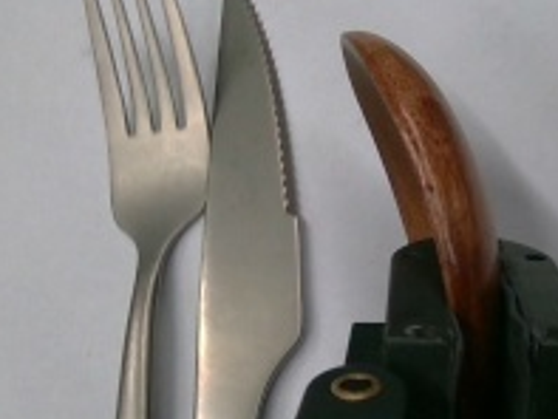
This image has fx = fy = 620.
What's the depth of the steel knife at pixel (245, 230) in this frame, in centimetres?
13.2 centimetres.
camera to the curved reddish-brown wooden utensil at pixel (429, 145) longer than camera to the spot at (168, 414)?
No.
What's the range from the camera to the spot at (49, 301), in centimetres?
14.0 centimetres.
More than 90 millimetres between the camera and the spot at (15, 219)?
Yes.
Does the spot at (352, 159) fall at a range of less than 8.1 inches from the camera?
Yes.
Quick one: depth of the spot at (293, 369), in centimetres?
11.8 centimetres.
